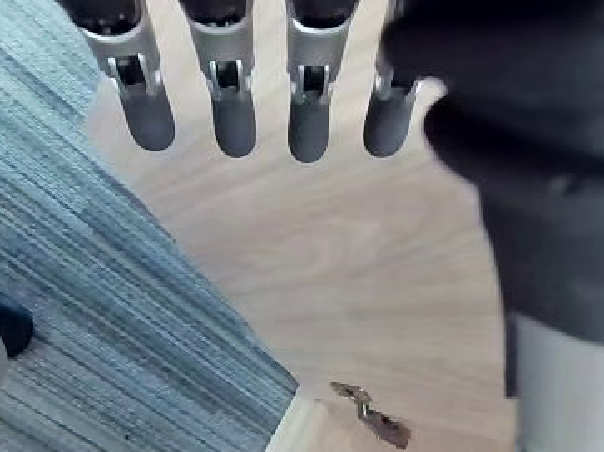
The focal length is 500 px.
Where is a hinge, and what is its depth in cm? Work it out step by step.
Location: (370, 419)
Opposite edges: (335, 382), (406, 444)
Span in pixels = √((406 − 335)² + (444 − 382)²) = 94 px
True span ≈ 10.4 cm
Distance from the camera = focal length × true span ÷ span in pixels = 500 × 10.4 ÷ 94 = 55.3 cm
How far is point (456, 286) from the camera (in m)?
0.32
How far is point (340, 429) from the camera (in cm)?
63.9
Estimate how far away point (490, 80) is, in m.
0.05
